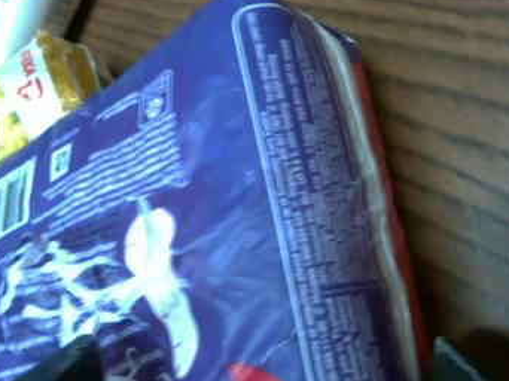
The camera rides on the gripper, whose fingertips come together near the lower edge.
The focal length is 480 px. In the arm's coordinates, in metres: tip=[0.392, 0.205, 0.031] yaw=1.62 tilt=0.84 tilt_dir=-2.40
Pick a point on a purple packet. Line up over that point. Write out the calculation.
Purple packet: pixel (209, 203)
Where the gripper would land: (260, 362)
Gap right in the picture: about 0.001 m
Gap up in the picture: about 0.030 m
Picture right, in the arm's axes = (cos(yaw), sin(yaw)) = (cos(1.62), sin(1.62)) = (-0.049, 0.999)
Picture up, in the arm's axes = (-sin(yaw), cos(yaw)) = (-0.999, -0.049)
Move = gap right * picture right + gap up * picture up = 0.001 * (-0.049, 0.999) + 0.030 * (-0.999, -0.049) = (-0.030, 0.000) m
Goal = tip + move = (0.392, 0.205) + (-0.030, 0.000) = (0.362, 0.205) m
Length of the move = sqrt((-0.030)^2 + 0.000^2) = 0.030 m
Lined up before the move (within 0.02 m)? 0.030 >= 0.02, so no
